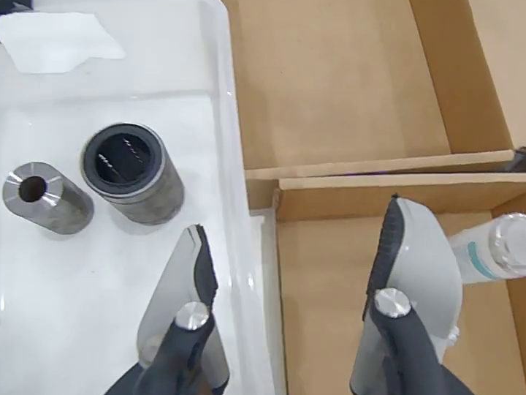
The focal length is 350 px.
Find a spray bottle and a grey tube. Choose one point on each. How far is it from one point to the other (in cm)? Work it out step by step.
Spray bottle: pixel (510, 246), depth ≈ 20.3 cm
Grey tube: pixel (45, 197), depth ≈ 21.9 cm
Offset in the image plane ≈ 29.0 cm
Depth offset = 21.9 - 20.3 = 1.6 cm
Total distance = sqrt(offset in the image plane^2 + depth offset^2) = sqrt(29.0^2 + 1.6^2) = 29.0 cm
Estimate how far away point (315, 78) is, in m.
0.326
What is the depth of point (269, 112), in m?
0.311
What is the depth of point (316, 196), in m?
0.244
